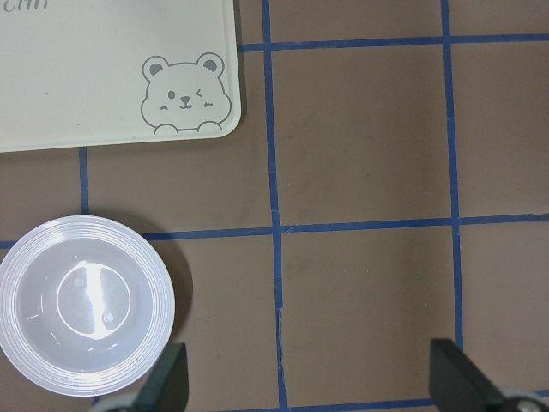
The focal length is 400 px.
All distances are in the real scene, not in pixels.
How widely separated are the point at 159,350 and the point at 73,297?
0.134 m

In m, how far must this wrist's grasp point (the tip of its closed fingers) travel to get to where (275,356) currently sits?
0.393

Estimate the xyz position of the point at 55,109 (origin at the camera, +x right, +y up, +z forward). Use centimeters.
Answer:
(-28.9, 12.1, 50.9)

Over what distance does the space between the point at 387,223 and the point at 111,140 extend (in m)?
0.376

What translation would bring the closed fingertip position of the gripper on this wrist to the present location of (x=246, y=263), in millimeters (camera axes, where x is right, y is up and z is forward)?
(-54, -20, 363)

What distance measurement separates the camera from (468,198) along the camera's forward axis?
20.84 inches

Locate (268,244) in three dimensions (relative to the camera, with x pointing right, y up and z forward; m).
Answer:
(-0.015, -0.054, 0.523)

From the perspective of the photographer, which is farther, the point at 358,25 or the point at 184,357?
the point at 358,25

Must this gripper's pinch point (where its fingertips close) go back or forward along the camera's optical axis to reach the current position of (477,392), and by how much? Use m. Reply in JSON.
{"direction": "back", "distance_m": 0.048}

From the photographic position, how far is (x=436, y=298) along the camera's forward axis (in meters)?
0.530

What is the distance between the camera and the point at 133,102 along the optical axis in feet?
1.680

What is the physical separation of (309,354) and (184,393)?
41.2 cm

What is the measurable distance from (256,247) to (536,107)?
1.374 feet

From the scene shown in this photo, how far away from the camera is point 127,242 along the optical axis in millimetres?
487

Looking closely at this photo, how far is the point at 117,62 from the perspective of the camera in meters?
0.511

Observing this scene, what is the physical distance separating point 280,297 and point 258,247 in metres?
0.072

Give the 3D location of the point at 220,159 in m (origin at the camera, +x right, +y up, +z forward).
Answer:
(-0.078, 0.058, 0.519)

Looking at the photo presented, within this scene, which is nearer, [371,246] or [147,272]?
[147,272]

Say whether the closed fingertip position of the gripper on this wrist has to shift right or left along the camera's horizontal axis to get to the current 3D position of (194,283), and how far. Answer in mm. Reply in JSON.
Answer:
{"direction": "left", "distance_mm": 123}

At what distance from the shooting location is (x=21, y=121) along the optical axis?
20.00 inches

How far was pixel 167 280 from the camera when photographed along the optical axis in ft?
1.591

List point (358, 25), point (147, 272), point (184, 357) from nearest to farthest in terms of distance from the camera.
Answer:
point (184, 357)
point (147, 272)
point (358, 25)

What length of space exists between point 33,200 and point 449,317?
0.569 meters

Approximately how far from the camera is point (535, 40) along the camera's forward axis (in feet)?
1.733

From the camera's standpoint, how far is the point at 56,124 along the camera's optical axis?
509 millimetres

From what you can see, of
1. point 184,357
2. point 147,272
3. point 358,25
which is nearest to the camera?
point 184,357
